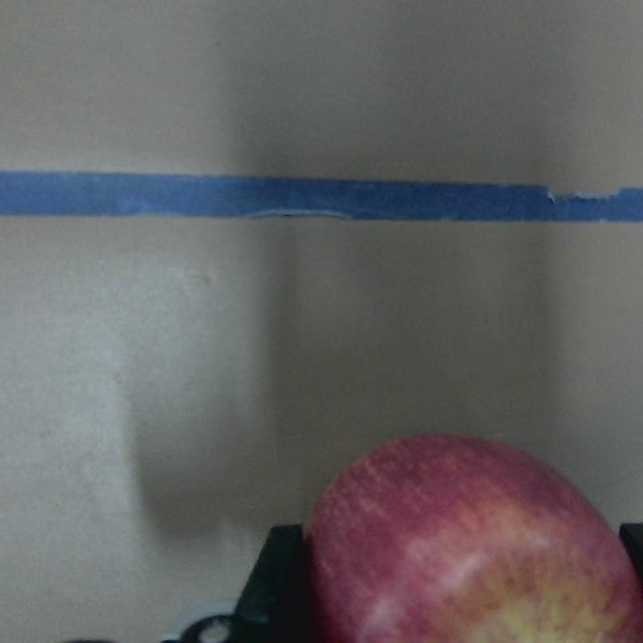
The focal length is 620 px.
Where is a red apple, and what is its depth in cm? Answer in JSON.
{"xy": [450, 539], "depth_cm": 12.9}
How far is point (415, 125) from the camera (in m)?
0.162
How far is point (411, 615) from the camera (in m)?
0.124
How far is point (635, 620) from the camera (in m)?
0.126
